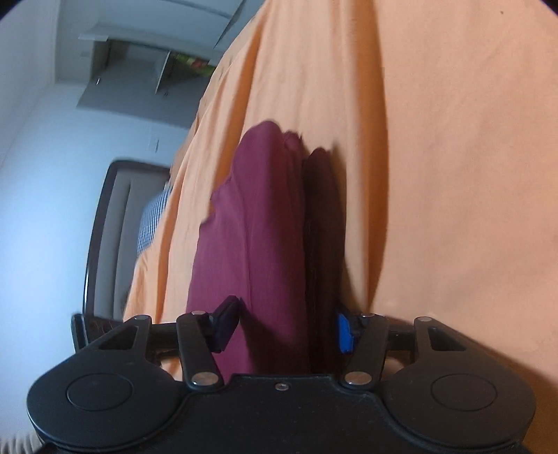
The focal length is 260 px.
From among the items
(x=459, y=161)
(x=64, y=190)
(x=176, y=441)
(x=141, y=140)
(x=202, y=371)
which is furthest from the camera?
(x=141, y=140)

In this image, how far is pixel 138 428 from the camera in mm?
40

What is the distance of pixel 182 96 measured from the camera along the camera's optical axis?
2624 mm

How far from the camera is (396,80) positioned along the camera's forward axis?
0.118 meters

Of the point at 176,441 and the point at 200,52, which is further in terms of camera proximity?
the point at 200,52

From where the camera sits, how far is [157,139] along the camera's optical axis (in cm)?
233.5

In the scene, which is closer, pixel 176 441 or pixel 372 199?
pixel 176 441

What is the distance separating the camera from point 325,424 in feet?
0.151

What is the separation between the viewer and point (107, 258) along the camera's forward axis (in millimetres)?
1596

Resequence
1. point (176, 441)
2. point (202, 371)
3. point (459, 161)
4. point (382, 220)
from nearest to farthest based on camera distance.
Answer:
point (176, 441) → point (202, 371) → point (459, 161) → point (382, 220)

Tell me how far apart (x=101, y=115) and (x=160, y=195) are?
1508 mm

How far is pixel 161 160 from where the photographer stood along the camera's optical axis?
2302 mm

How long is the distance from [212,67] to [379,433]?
322.9cm

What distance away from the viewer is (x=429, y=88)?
100mm

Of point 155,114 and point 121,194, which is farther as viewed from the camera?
point 155,114

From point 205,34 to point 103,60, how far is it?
4.522 feet

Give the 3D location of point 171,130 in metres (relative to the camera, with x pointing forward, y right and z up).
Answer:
(2.447, -1.225, 1.215)

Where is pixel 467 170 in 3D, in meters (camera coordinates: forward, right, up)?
(0.084, 0.074, 0.029)

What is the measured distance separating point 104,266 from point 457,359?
80.30 inches

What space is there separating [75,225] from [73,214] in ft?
0.356

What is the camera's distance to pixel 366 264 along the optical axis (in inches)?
4.83

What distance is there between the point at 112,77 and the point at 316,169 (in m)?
3.459

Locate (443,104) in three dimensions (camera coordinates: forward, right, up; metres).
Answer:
(0.093, 0.076, 0.065)
